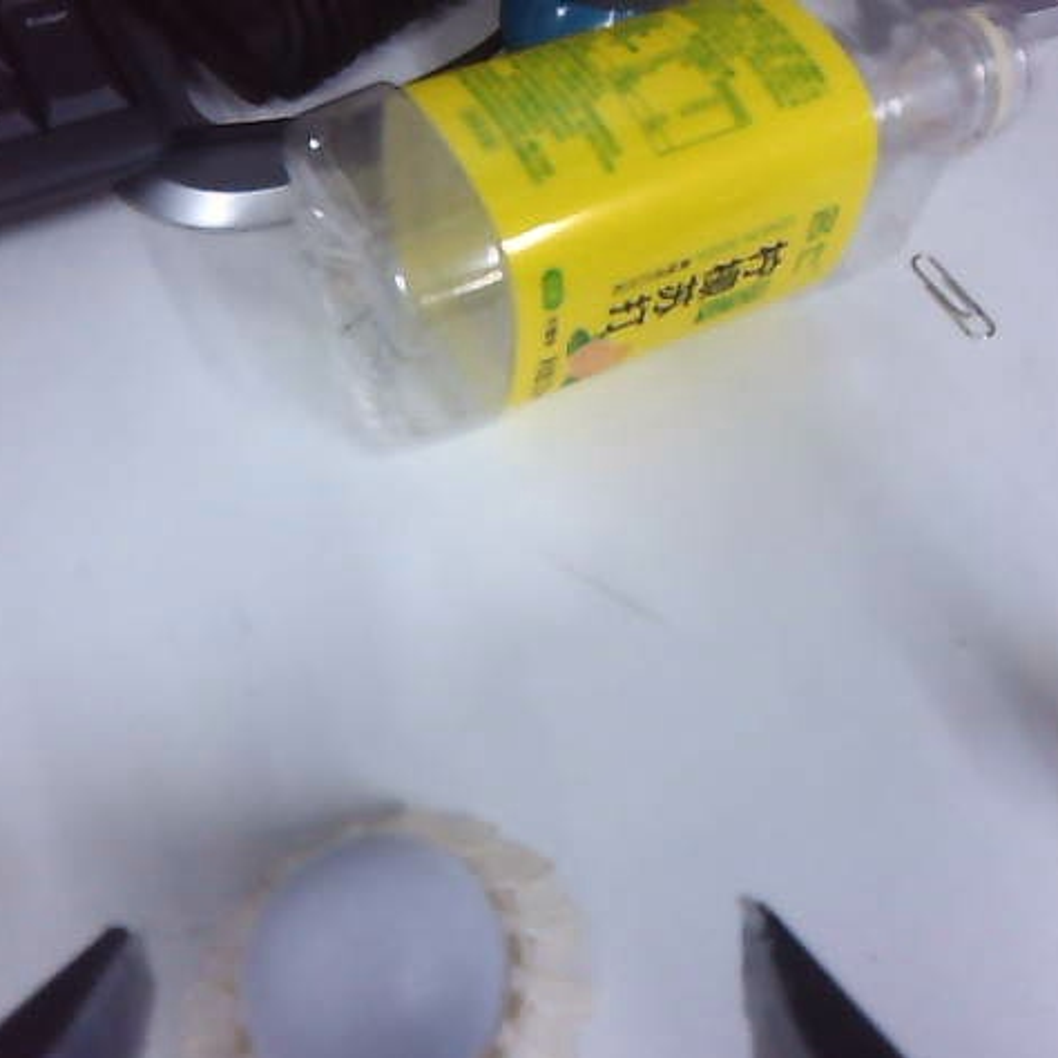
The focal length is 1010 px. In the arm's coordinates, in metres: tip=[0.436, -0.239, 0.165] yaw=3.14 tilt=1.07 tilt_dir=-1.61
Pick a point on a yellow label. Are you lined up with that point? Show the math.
Yellow label: at (670, 166)
Spot straight below the gripper: (438, 1045)
Offset right in the picture ≈ 0.033 m
Offset up in the picture ≈ 0.138 m
Picture right, in the arm's axes = (cos(yaw), sin(yaw)) = (cos(3.14), sin(3.14)) = (-1.000, 0.002)
Picture up, in the arm's axes = (-sin(yaw), cos(yaw)) = (-0.002, -1.000)
Move = offset right × picture right + offset up × picture up = 0.033 × (-1.000, 0.002) + 0.138 × (-0.002, -1.000) = (-0.033, -0.138) m
Goal = tip + move = (0.436, -0.239) + (-0.033, -0.138) = (0.403, -0.377) m
Length of the move = √((-0.033)² + (-0.138)²) = 0.142 m
Lined up (within 0.02 m)? 0.142 ≥ 0.02, so no
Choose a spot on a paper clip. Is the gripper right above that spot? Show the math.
Paper clip: at (945, 289)
Spot straight below the gripper: (438, 1045)
Offset right in the picture ≈ 0.115 m
Offset up in the picture ≈ 0.172 m
Picture right, in the arm's axes = (cos(yaw), sin(yaw)) = (cos(3.14), sin(3.14)) = (-1.000, 0.002)
Picture up, in the arm's axes = (-sin(yaw), cos(yaw)) = (-0.002, -1.000)
Move = offset right × picture right + offset up × picture up = 0.115 × (-1.000, 0.002) + 0.172 × (-0.002, -1.000) = (-0.115, -0.172) m
Goal = tip + move = (0.436, -0.239) + (-0.115, -0.172) = (0.321, -0.411) m
Length of the move = √((-0.115)² + (-0.172)²) = 0.207 m
Lined up (within 0.02 m)? 0.207 ≥ 0.02, so no
